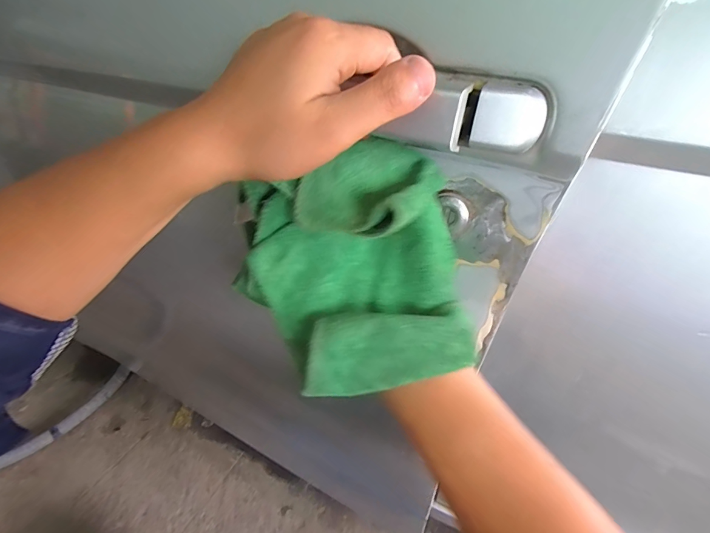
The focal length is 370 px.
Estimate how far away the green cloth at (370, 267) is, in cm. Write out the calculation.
Edge pixels: (362, 139), (362, 395)
True size ≈ 15.8 cm
Size in the image = 395 - 139 = 256 px
Depth = focal length · true size / size in the image = 370 · 15.8 / 256 = 22.8 cm
